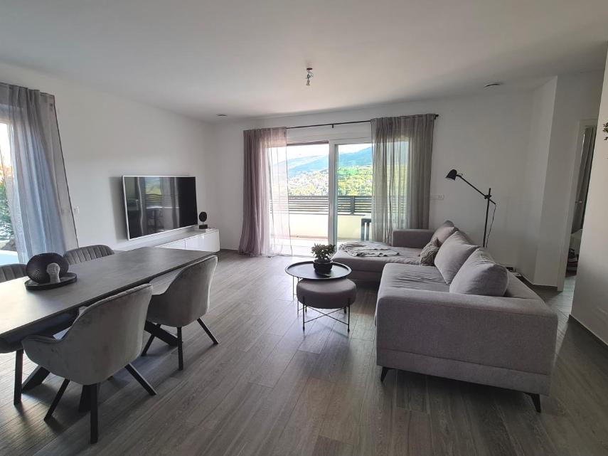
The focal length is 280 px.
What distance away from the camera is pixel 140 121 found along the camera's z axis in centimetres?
415

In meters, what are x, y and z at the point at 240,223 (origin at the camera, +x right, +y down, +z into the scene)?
(-1.36, -0.09, 5.88)

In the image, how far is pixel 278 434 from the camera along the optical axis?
5.29ft

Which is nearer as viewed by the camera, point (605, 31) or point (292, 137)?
point (605, 31)

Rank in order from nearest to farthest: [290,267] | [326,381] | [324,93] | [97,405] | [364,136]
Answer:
[97,405] < [326,381] < [290,267] < [324,93] < [364,136]

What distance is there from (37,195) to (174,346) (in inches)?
86.3

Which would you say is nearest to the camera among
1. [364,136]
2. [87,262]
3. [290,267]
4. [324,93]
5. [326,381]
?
[326,381]

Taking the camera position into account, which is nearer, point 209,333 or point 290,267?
point 209,333

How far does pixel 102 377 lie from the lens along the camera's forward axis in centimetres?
154

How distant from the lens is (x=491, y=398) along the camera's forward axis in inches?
74.2

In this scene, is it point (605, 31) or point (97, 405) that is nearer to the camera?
point (97, 405)

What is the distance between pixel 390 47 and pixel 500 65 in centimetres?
141

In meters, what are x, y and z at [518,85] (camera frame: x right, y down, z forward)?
(2.78, -1.85, 3.72)

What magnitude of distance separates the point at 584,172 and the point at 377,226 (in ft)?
10.3

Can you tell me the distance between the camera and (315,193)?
5517mm

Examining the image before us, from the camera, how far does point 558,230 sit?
361cm

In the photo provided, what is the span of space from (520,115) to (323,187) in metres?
3.11

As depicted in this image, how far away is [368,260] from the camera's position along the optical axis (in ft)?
12.0

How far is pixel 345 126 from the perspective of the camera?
489cm

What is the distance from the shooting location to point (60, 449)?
1.49 meters

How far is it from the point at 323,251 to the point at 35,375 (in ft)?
8.21

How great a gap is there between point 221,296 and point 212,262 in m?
1.52

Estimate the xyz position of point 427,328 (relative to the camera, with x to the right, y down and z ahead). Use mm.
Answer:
(802, 656, 1863)
